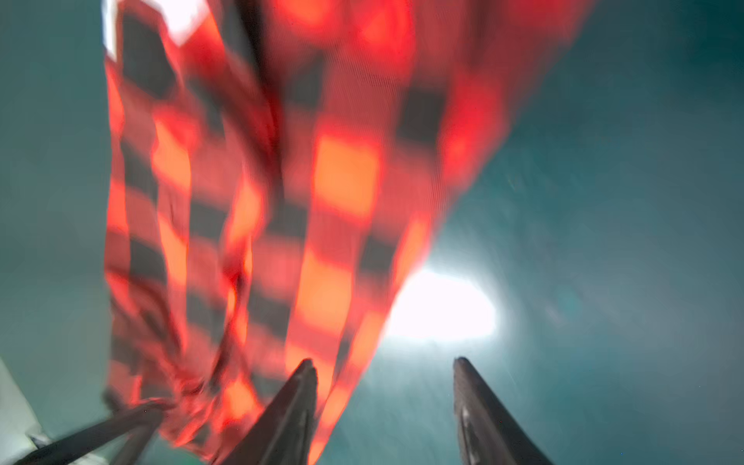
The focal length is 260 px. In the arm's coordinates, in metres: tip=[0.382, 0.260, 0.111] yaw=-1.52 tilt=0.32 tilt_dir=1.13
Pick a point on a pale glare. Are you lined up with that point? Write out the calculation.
Pale glare: pixel (443, 309)
Spot straight below the gripper: (412, 258)
Error right in the image ≈ 0.023 m
Error up in the image ≈ -0.036 m
Image right, in the arm's axes = (cos(yaw), sin(yaw)) = (cos(-1.52), sin(-1.52)) = (0.051, -0.999)
Image up, in the arm's axes = (-sin(yaw), cos(yaw)) = (0.999, 0.051)
Move = error right × image right + error up × image up = 0.023 × (0.051, -0.999) + (-0.036) × (0.999, 0.051) = (-0.035, -0.025) m
Goal = tip + move = (0.382, 0.260) + (-0.035, -0.025) = (0.347, 0.235) m
Length of the move = √((-0.035)² + (-0.025)²) = 0.043 m
Lined up (within 0.02 m)? 0.043 ≥ 0.02, so no
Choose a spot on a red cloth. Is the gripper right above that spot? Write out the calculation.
Red cloth: pixel (308, 123)
Spot straight below the gripper: (412, 258)
Error right in the image ≈ -0.070 m
Error up in the image ≈ 0.085 m
Image right, in the arm's axes = (cos(yaw), sin(yaw)) = (cos(-1.52), sin(-1.52)) = (0.051, -0.999)
Image up, in the arm's axes = (-sin(yaw), cos(yaw)) = (0.999, 0.051)
Move = error right × image right + error up × image up = -0.070 × (0.051, -0.999) + 0.085 × (0.999, 0.051) = (0.081, 0.074) m
Goal = tip + move = (0.382, 0.260) + (0.081, 0.074) = (0.463, 0.334) m
Length of the move = √(0.081² + 0.074²) = 0.110 m
Lined up (within 0.02 m)? 0.110 ≥ 0.02, so no
